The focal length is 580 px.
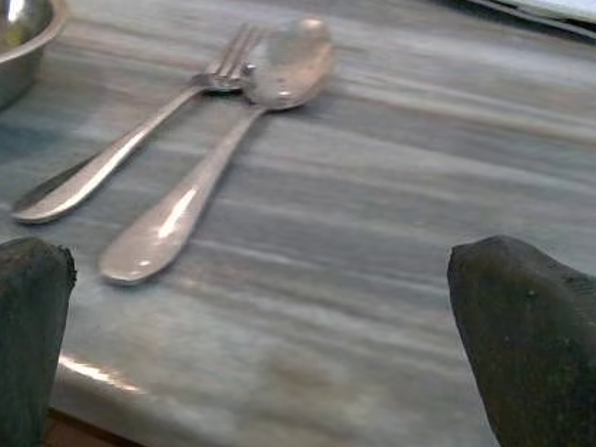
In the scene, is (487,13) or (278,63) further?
(487,13)

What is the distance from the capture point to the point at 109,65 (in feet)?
0.88

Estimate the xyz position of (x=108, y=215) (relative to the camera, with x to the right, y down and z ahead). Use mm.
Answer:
(-60, -3, 179)

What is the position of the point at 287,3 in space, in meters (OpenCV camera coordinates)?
(-0.008, -0.151, 0.403)

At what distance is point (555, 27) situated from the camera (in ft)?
1.52

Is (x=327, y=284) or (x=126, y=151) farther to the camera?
(x=126, y=151)

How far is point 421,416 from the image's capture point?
0.455 feet

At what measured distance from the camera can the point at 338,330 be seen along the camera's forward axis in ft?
0.51

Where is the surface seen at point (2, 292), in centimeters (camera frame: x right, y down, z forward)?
(-3.7, 0.9, 7.0)

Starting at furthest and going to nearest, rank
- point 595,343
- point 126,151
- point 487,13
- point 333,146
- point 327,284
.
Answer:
point 487,13
point 333,146
point 126,151
point 327,284
point 595,343

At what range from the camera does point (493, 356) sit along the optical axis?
9.1 cm

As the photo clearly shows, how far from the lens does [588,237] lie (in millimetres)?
218

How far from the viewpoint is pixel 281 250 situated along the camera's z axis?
0.591 feet

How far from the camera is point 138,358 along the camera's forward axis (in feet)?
0.45

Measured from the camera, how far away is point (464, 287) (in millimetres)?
102

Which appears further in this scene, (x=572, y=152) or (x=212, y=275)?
(x=572, y=152)

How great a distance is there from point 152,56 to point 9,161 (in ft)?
0.37

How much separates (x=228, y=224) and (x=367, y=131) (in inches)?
3.84

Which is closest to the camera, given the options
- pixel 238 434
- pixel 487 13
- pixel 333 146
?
pixel 238 434

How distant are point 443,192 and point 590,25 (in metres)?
0.31

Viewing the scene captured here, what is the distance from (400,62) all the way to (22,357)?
0.982ft

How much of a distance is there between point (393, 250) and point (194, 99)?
119mm

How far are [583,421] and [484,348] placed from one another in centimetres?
2.9
